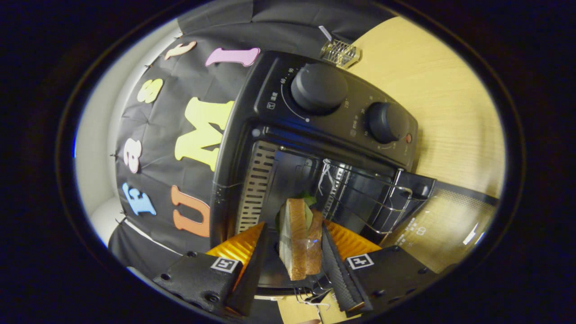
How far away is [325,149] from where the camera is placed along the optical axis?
0.096m

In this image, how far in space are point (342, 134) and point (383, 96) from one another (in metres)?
0.068

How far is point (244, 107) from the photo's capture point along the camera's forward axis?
0.077m

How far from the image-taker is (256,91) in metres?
0.076

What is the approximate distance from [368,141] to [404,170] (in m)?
0.065

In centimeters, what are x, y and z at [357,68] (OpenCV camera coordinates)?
(18.0, -30.3, 28.2)

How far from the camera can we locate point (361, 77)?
26.4cm

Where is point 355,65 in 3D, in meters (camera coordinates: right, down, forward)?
(0.181, -0.320, 0.285)

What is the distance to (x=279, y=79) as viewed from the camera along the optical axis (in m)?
0.077

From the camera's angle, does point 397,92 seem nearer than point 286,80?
No

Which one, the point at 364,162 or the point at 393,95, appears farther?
the point at 393,95

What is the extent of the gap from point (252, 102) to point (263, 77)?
22 millimetres

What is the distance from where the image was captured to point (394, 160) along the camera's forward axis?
10.7cm

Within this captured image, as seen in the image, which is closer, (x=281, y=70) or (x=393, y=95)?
(x=281, y=70)

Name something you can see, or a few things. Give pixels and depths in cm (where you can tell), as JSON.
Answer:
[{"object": "black toaster oven", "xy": [315, 135], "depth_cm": 8.9}, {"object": "light wooden table", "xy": [432, 90]}, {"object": "black cloth wall", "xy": [163, 129]}, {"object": "wire rack", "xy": [364, 198]}]

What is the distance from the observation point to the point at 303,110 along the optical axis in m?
0.083

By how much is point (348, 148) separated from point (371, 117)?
0.034 metres

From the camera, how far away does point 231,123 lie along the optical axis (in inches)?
3.07
